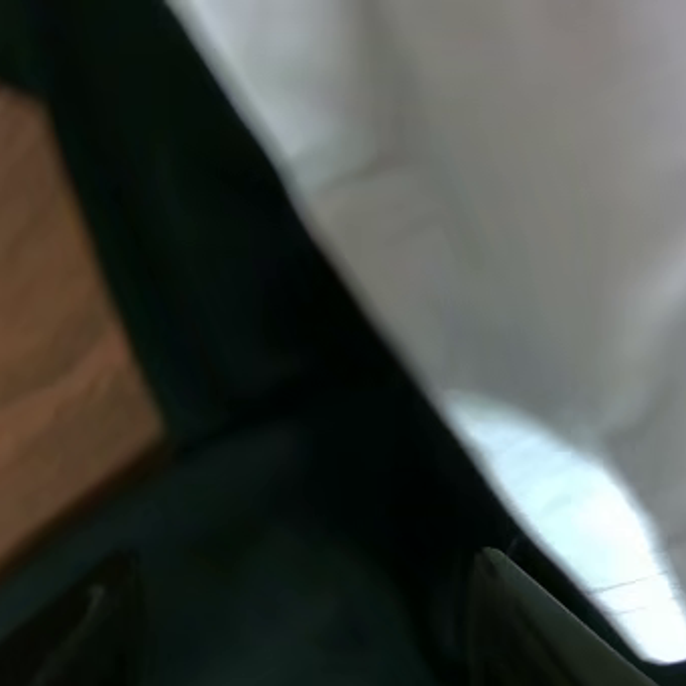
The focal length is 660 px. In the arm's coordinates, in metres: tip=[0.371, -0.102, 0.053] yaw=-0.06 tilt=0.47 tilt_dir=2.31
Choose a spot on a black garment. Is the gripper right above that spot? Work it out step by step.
Black garment: pixel (315, 521)
Going straight down, the gripper lands at: (397, 484)
Offset right in the picture ≈ -0.020 m
Offset up in the picture ≈ -0.012 m
Picture right, in the arm's axes = (cos(yaw), sin(yaw)) = (cos(-0.06), sin(-0.06)) = (0.998, -0.060)
Picture up, in the arm's axes = (-sin(yaw), cos(yaw)) = (0.060, 0.998)
Move = offset right × picture right + offset up × picture up = -0.020 × (0.998, -0.060) + (-0.012) × (0.060, 0.998) = (-0.021, -0.011) m
New position = tip + move = (0.371, -0.102) + (-0.021, -0.011) = (0.350, -0.113) m
Distance to move = √((-0.021)² + (-0.011)²) = 0.024 m
Lined up (within 0.02 m)? 0.024 ≥ 0.02, so no
